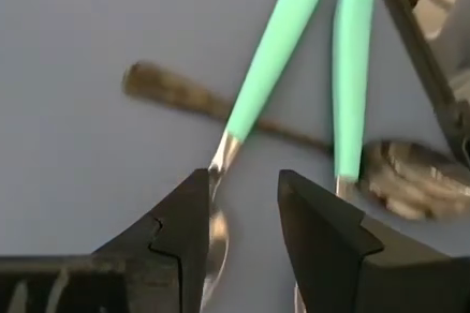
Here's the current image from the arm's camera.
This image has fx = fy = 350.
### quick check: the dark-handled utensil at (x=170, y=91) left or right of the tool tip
With the gripper as reference, the dark-handled utensil at (x=170, y=91) sits to the left.

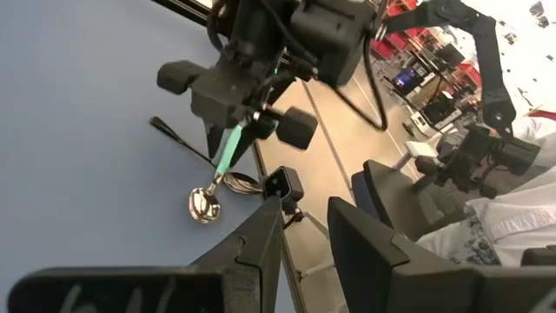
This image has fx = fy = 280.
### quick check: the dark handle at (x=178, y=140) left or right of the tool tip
With the gripper as reference, the dark handle at (x=178, y=140) sits to the left.

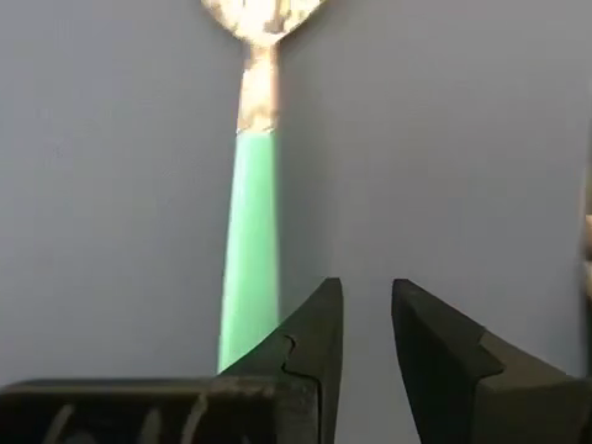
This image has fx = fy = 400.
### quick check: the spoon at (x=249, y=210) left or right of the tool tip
With the gripper as reference, the spoon at (x=249, y=210) sits to the left.

